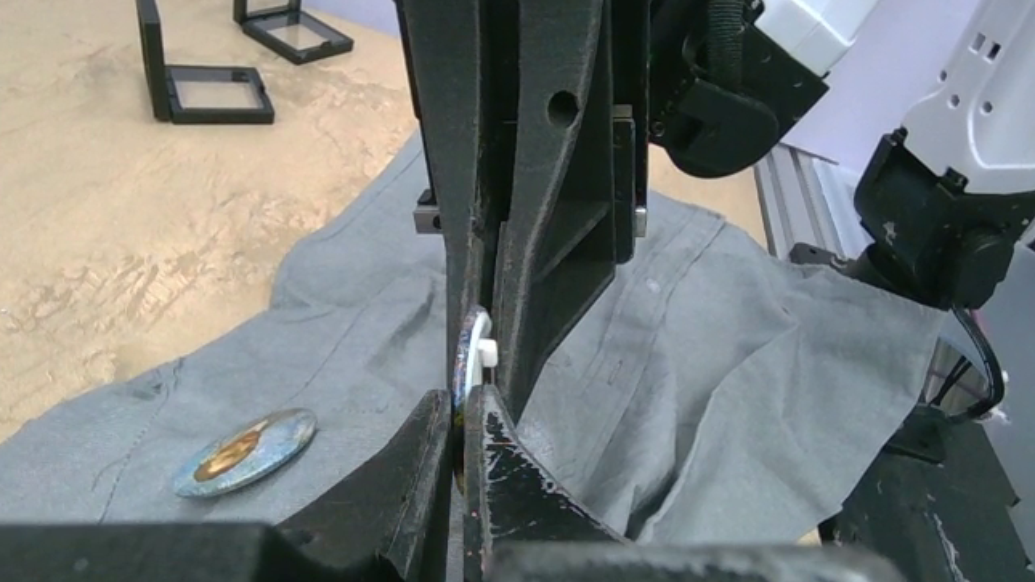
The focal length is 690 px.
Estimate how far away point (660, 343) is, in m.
0.408
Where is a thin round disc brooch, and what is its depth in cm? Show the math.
Location: (255, 451)
Opposite edges: (175, 492), (317, 420)
Span in pixels = sqrt((317 - 175)^2 + (492 - 420)^2) = 159 px
Real span ≈ 6.3 cm
Distance = focal length * real span / span in pixels = 690 * 6.3 / 159 = 27.3 cm
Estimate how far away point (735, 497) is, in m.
0.347
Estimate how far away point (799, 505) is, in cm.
35.8
